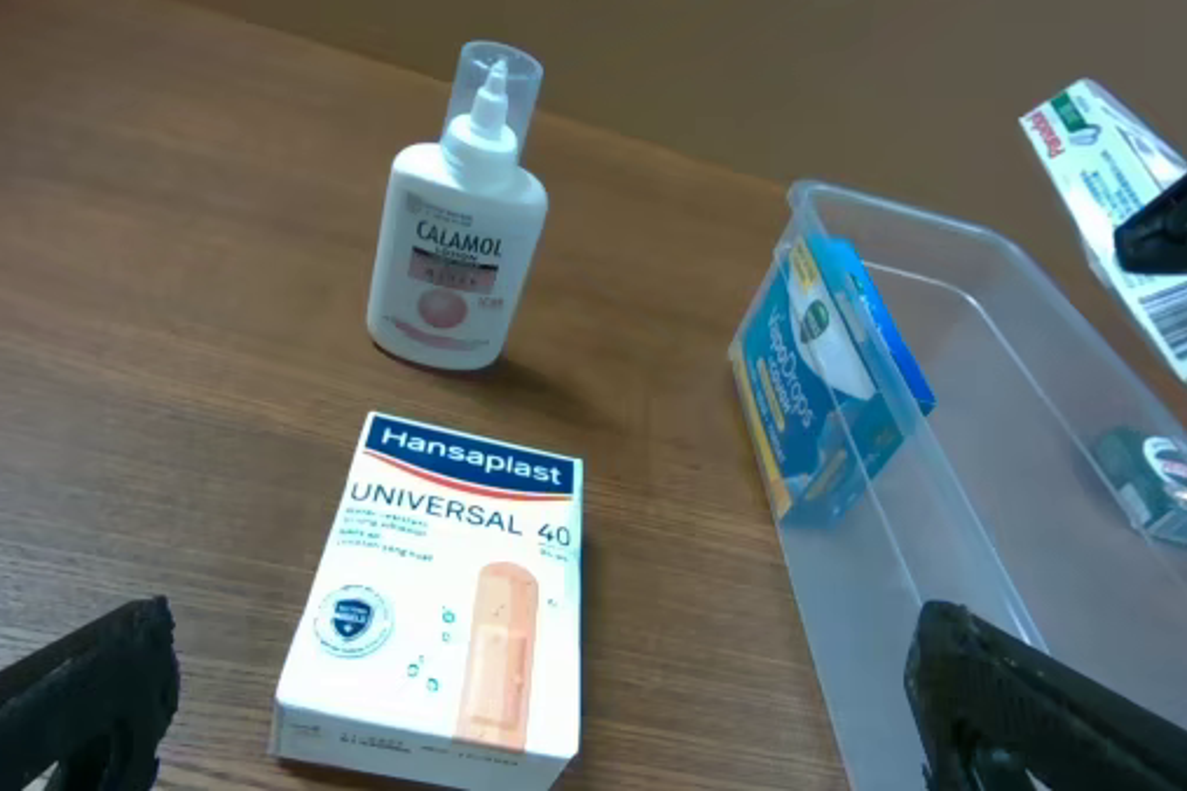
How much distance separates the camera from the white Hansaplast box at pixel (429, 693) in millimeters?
203 mm

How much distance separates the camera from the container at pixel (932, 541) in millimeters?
239 mm

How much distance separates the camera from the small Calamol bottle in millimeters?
287 mm

